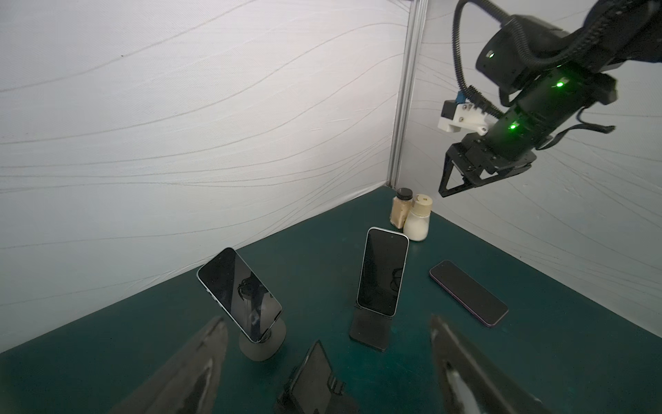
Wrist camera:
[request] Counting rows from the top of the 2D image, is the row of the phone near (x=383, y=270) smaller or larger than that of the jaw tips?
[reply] smaller
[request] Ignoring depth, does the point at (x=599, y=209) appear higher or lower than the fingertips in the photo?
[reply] higher
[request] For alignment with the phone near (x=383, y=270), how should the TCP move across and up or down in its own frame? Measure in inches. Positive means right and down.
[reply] 4.1, 8.0
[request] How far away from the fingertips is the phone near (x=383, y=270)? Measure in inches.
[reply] 13.4
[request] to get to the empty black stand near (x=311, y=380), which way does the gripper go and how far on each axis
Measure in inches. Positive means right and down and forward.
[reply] -0.7, 9.5, 4.2
